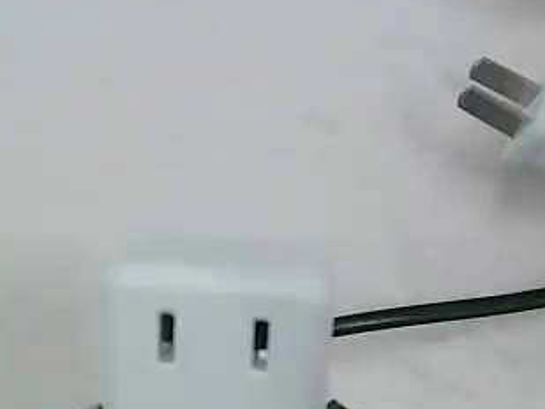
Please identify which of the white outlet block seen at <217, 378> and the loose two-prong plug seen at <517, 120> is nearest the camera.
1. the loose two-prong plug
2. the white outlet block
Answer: 2.
